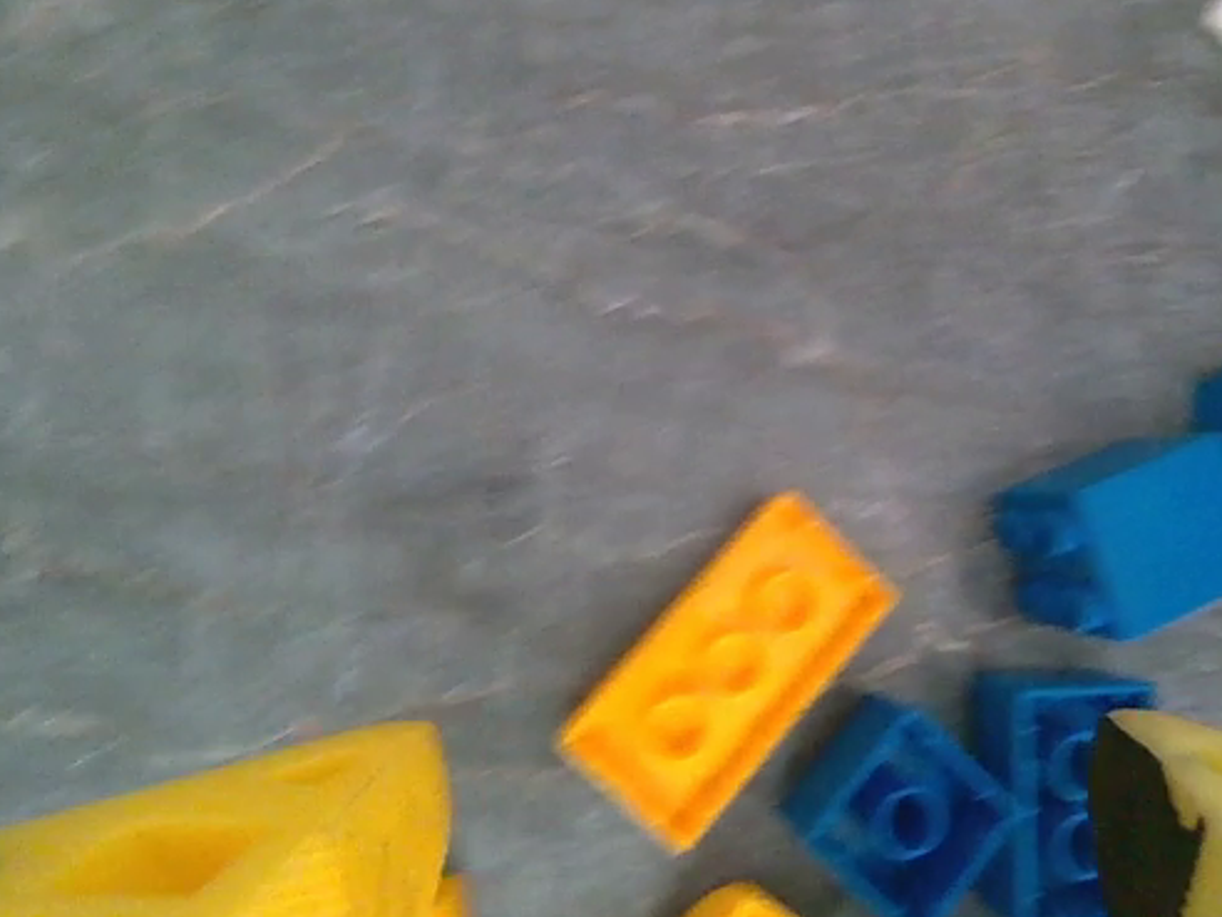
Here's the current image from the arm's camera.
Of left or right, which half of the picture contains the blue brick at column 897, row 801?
Right
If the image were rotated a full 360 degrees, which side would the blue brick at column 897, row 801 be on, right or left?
Right
